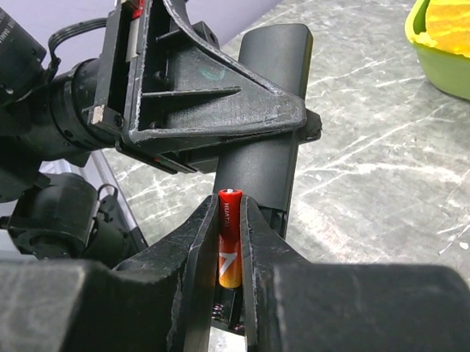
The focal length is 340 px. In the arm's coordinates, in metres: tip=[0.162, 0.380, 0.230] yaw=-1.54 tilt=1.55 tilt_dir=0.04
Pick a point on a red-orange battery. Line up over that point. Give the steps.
Red-orange battery: pixel (229, 198)
Where the gripper would land: (331, 319)
Error right in the picture ≈ 0.005 m, ignoring height (the point only appears left of the landing spot because of the viewpoint)
Error up in the picture ≈ -0.003 m
Picture right, in the arm's axes = (cos(yaw), sin(yaw)) = (cos(-1.54), sin(-1.54)) = (0.031, -1.000)
Picture up, in the arm's axes = (-sin(yaw), cos(yaw)) = (1.000, 0.031)
Move = error right * picture right + error up * picture up = 0.005 * (0.031, -1.000) + (-0.003) * (1.000, 0.031) = (-0.003, -0.005) m
Target = tip + move = (0.162, 0.380) + (-0.003, -0.005) = (0.159, 0.375) m
Length of the move = sqrt((-0.003)^2 + (-0.005)^2) = 0.006 m
Lined up already (within 0.02 m)? 0.006 < 0.02, so yes
